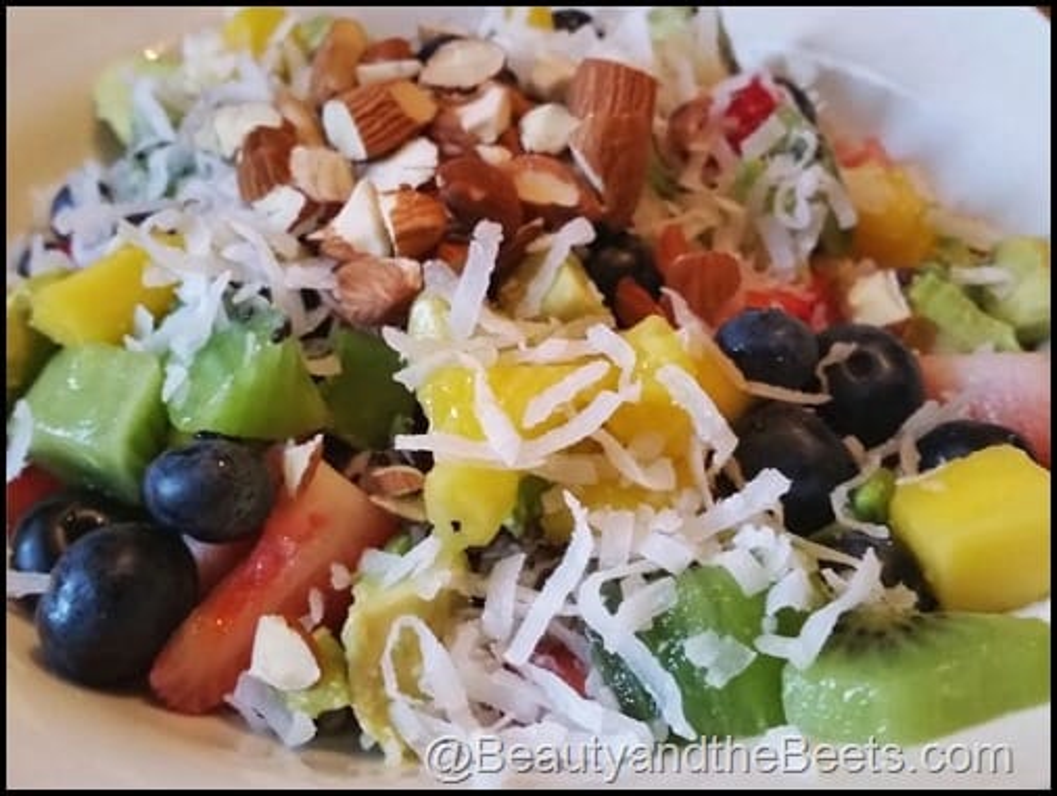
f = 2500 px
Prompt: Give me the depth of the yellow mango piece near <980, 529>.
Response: around 232mm

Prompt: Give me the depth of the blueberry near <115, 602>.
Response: around 232mm

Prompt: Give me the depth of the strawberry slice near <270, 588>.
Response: around 236mm

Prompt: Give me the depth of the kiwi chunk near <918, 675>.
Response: around 218mm

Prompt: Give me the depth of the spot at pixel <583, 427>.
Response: around 233mm

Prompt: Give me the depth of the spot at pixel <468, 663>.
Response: around 232mm

